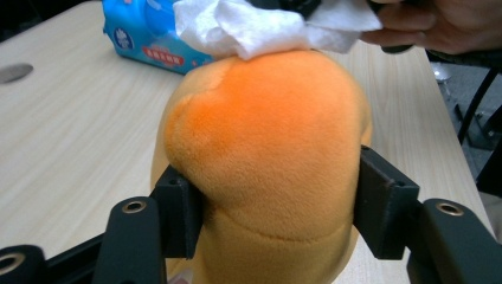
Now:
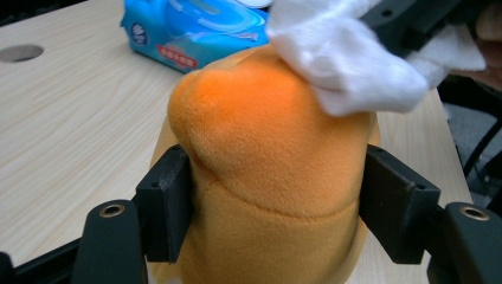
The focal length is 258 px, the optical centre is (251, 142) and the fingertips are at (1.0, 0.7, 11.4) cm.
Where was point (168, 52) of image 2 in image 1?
[154, 53]
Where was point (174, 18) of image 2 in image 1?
[154, 18]
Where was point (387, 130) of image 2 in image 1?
[378, 100]
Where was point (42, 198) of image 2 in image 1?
[55, 209]
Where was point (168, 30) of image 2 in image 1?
[150, 31]
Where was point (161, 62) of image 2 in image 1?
[149, 63]
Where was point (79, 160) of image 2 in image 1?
[85, 169]
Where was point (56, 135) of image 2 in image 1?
[59, 148]
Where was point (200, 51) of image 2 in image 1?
[184, 47]
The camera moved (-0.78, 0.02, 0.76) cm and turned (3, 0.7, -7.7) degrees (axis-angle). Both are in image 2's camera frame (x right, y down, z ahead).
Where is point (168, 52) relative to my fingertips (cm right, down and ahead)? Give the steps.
In image 1: (154, 53)
Lens distortion: small
With the camera's turn undone = (154, 53) rotated by (-3, -0.7, 7.7) degrees = (164, 55)
Disparity in x = 164 − 168 = -4 px, too small to triangulate
Estimated depth ≈ 30.2 cm
Right of the camera = (x − centre x) × depth / focal length = (168 − 251) × 30.2 / 258 = -9.7 cm
Down from the camera = (y − centre y) × depth / focal length = (52 − 142) × 30.2 / 258 = -10.5 cm
Offset = (right, down, depth) − fingertips = (-9.7, -10.5, 30.2) − (1.0, 0.7, 11.4) = (-10.7, -11.2, 18.8) cm
Between the fingers? no
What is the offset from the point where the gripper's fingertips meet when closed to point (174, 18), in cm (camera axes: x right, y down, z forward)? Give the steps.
In image 1: (154, 18)
Lens distortion: small
With the camera's turn undone = (154, 18) rotated by (-3, -0.7, 7.7) degrees = (169, 22)
Disparity in x = 169 − 174 = -5 px, too small to triangulate
Estimated depth ≈ 28.3 cm
Right of the camera = (x − centre x) × depth / focal length = (174 − 251) × 28.3 / 258 = -8.4 cm
Down from the camera = (y − centre y) × depth / focal length = (18 − 142) × 28.3 / 258 = -13.6 cm
Offset = (right, down, depth) − fingertips = (-8.4, -13.6, 28.3) − (1.0, 0.7, 11.4) = (-9.4, -14.3, 16.9) cm
Between the fingers? no
